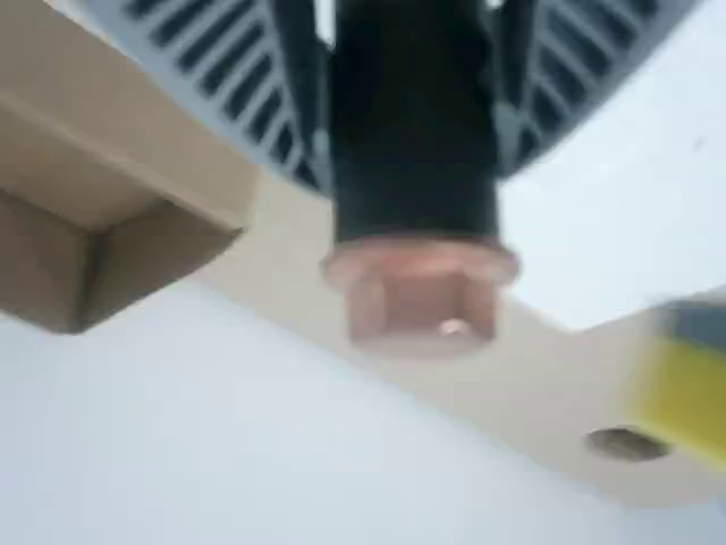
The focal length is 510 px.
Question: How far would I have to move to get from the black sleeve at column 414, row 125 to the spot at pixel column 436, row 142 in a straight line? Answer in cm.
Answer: Around 0.7 centimetres.

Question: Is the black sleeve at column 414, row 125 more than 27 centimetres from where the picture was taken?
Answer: no

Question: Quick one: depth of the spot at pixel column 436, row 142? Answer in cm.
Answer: The spot at pixel column 436, row 142 sits about 11.9 centimetres away.

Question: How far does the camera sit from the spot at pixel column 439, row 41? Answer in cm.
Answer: It's roughly 12.5 centimetres from the lens.

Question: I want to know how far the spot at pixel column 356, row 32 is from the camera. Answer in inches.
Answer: The depth is 5.2 inches.

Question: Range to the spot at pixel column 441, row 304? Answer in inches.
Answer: 4.5 inches or so.

